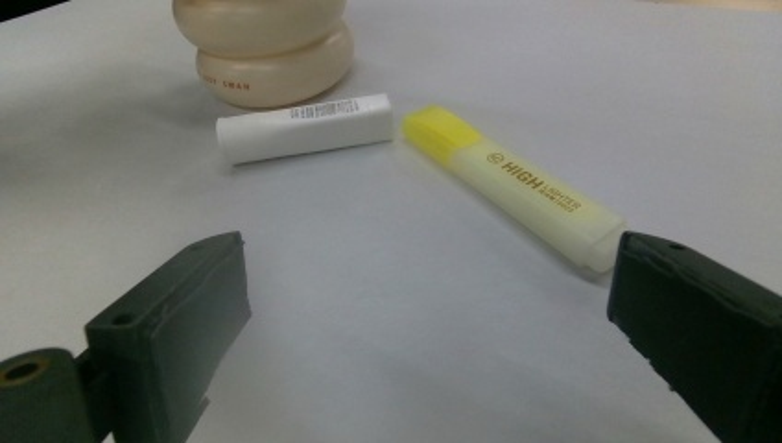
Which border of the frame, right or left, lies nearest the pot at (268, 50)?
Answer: left
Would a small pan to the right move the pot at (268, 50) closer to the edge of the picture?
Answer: yes
